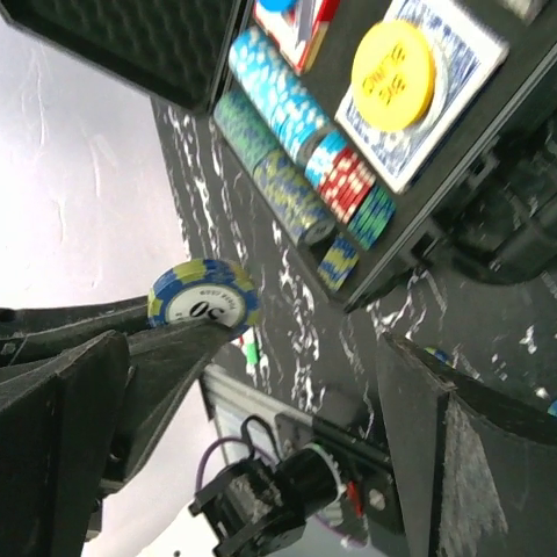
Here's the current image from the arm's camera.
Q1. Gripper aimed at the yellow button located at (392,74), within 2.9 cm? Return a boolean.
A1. false

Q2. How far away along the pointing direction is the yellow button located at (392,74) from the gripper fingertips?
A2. 0.150 m more.

